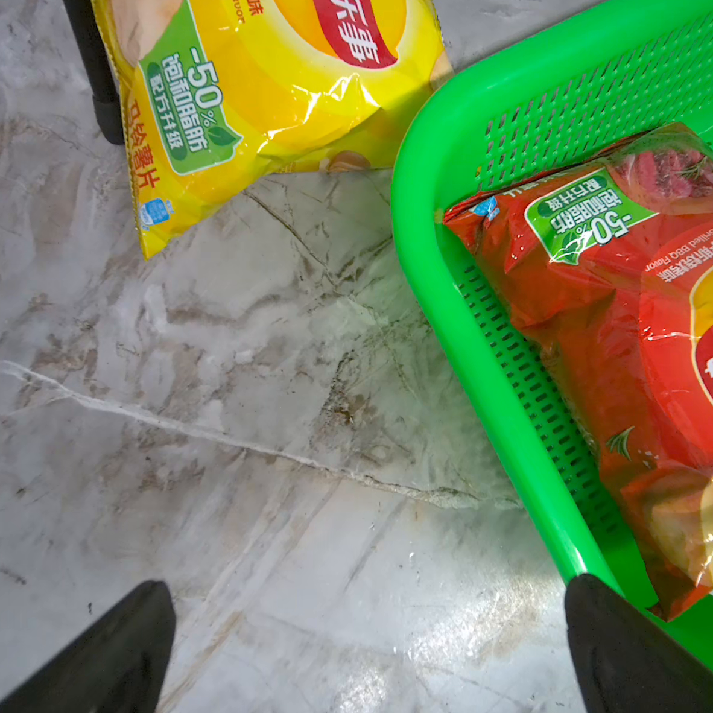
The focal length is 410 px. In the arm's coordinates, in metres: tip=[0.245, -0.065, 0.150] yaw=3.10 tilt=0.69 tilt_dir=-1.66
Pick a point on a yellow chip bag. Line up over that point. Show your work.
Yellow chip bag: at (283, 84)
Going straight down, the gripper lands at: (357, 519)
Error right in the picture: about -0.036 m
Error up in the picture: about 0.189 m
Picture right, in the arm's axes = (cos(yaw), sin(yaw)) = (cos(3.10), sin(3.10)) = (-0.999, 0.042)
Picture up, in the arm's axes = (-sin(yaw), cos(yaw)) = (-0.042, -0.999)
Move = error right * picture right + error up * picture up = -0.036 * (-0.999, 0.042) + 0.189 * (-0.042, -0.999) = (0.028, -0.190) m
Goal = tip + move = (0.245, -0.065) + (0.028, -0.190) = (0.273, -0.255) m
Distance to move = sqrt(0.028^2 + (-0.190)^2) = 0.192 m
Lined up before the move (within 0.02 m)? 0.192 >= 0.02, so no
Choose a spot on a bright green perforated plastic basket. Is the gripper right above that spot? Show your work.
Bright green perforated plastic basket: at (476, 342)
Going straight down, the gripper lands at: (357, 519)
Error right in the picture: about 0.042 m
Error up in the picture: about 0.070 m
Picture right, in the arm's axes = (cos(yaw), sin(yaw)) = (cos(3.10), sin(3.10)) = (-0.999, 0.042)
Picture up, in the arm's axes = (-sin(yaw), cos(yaw)) = (-0.042, -0.999)
Move = error right * picture right + error up * picture up = 0.042 * (-0.999, 0.042) + 0.070 * (-0.042, -0.999) = (-0.045, -0.068) m
Goal = tip + move = (0.245, -0.065) + (-0.045, -0.068) = (0.200, -0.133) m
Distance to move = sqrt((-0.045)^2 + (-0.068)^2) = 0.082 m
Lined up (within 0.02 m)? 0.082 >= 0.02, so no
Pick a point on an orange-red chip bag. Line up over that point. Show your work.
Orange-red chip bag: at (704, 367)
Going straight down, the gripper lands at: (357, 519)
Error right in the picture: about 0.141 m
Error up in the picture: about 0.065 m
Picture right, in the arm's axes = (cos(yaw), sin(yaw)) = (cos(3.10), sin(3.10)) = (-0.999, 0.042)
Picture up, in the arm's axes = (-sin(yaw), cos(yaw)) = (-0.042, -0.999)
Move = error right * picture right + error up * picture up = 0.141 * (-0.999, 0.042) + 0.065 * (-0.042, -0.999) = (-0.144, -0.059) m
Goal = tip + move = (0.245, -0.065) + (-0.144, -0.059) = (0.101, -0.124) m
Distance to move = sqrt((-0.144)^2 + (-0.059)^2) = 0.156 m
Lined up before the move (within 0.02 m)? 0.156 >= 0.02, so no
